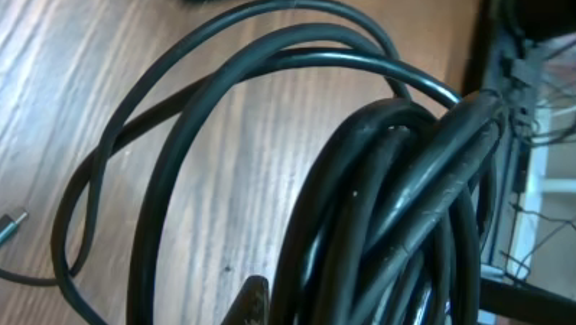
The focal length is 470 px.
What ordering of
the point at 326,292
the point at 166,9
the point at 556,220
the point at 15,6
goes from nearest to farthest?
the point at 326,292, the point at 15,6, the point at 166,9, the point at 556,220

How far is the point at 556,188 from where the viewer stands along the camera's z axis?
1.68 m

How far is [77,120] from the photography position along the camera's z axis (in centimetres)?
27.6

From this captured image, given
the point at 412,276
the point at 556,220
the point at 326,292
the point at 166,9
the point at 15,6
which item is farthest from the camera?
the point at 556,220

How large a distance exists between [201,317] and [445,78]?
0.900 feet

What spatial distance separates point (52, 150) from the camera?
270 mm

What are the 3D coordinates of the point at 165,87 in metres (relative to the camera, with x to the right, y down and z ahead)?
(-0.078, -0.048, 0.299)

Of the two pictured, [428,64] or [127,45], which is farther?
[428,64]

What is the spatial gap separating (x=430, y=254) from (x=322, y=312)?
0.230ft

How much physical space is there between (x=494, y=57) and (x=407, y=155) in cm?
34.8

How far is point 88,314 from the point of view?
0.913 ft

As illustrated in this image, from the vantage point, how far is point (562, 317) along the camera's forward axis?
30.8 cm

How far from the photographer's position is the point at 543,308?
321 mm

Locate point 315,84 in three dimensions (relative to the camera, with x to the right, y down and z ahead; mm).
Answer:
(20, -58, 346)

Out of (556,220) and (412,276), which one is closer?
(412,276)

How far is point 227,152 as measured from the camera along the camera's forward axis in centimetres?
31.6

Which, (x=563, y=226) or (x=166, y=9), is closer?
(x=166, y=9)

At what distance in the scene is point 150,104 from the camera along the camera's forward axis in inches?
11.59

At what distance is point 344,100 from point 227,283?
0.516 ft

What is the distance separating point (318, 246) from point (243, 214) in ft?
0.81

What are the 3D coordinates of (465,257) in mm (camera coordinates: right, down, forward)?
(52, 28, 138)

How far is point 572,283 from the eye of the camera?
1.77m

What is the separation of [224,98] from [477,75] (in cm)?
22.6
